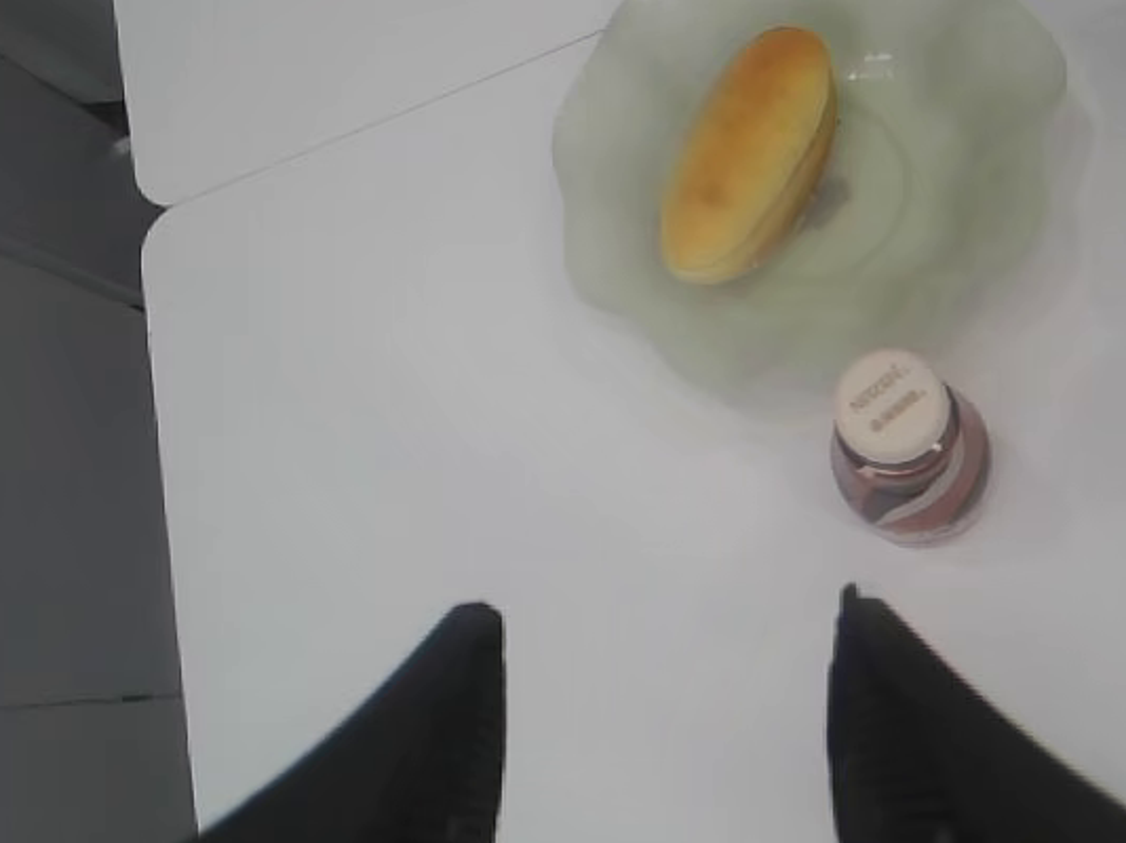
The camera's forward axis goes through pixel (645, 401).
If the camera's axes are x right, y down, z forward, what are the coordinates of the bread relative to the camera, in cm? 4.8, -10.9, 43.6
